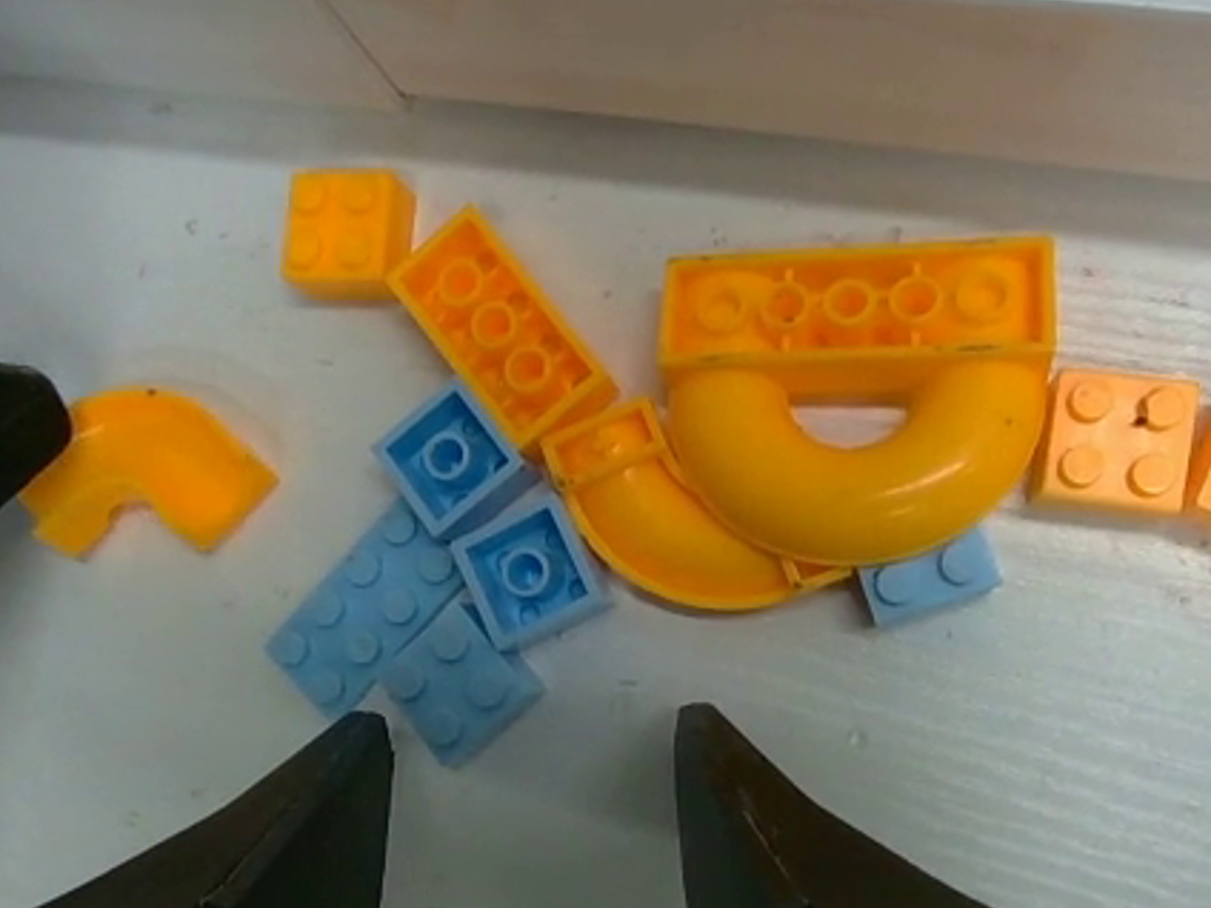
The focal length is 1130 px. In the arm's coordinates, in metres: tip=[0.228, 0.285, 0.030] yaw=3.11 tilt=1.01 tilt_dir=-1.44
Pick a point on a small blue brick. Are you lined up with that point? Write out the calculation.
Small blue brick: pixel (389, 586)
Going straight down, the gripper lands at: (551, 732)
Offset right in the picture ≈ -0.023 m
Offset up in the picture ≈ 0.021 m
Picture right, in the arm's axes = (cos(yaw), sin(yaw)) = (cos(3.11), sin(3.11)) = (-1.000, 0.032)
Picture up, in the arm's axes = (-sin(yaw), cos(yaw)) = (-0.032, -1.000)
Move = offset right × picture right + offset up × picture up = -0.023 × (-1.000, 0.032) + 0.021 × (-0.032, -1.000) = (0.022, -0.022) m
Target = tip + move = (0.228, 0.285) + (0.022, -0.022) = (0.250, 0.263) m
Length of the move = √(0.022² + (-0.022)²) = 0.031 m
Lined up (within 0.02 m)? 0.031 ≥ 0.02, so no
